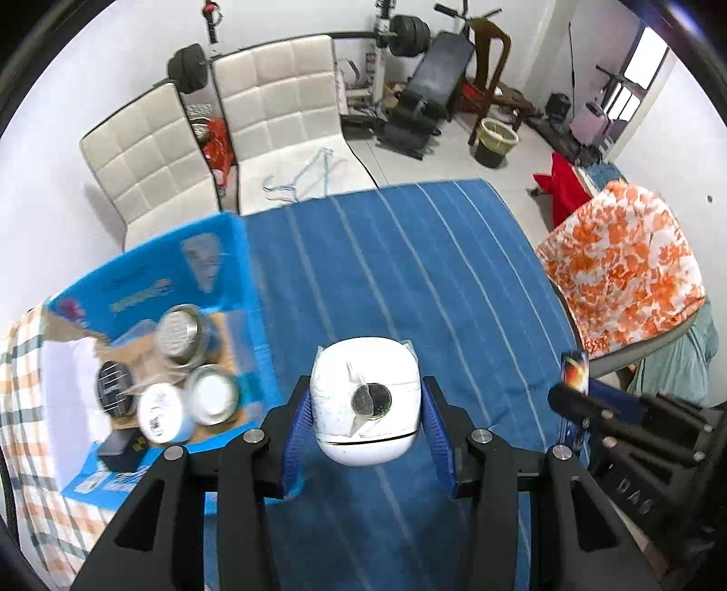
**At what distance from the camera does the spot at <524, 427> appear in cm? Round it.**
28 cm

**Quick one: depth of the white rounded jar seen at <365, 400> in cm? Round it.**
8 cm

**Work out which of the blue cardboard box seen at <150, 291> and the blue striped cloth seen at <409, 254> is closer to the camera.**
The blue cardboard box

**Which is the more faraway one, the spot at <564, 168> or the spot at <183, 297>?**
The spot at <564, 168>

